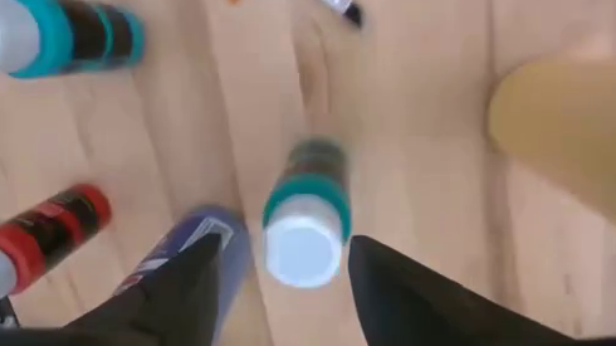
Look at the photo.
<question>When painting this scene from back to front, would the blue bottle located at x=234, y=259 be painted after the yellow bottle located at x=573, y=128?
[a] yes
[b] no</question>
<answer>[b] no</answer>
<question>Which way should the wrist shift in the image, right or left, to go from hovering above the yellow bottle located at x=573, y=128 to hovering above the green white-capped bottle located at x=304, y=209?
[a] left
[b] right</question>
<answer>[a] left</answer>
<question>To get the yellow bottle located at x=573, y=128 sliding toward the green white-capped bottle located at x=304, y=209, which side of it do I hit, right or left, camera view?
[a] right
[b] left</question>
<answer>[a] right</answer>
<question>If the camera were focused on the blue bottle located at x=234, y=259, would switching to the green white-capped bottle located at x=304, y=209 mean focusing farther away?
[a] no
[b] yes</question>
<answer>[a] no</answer>
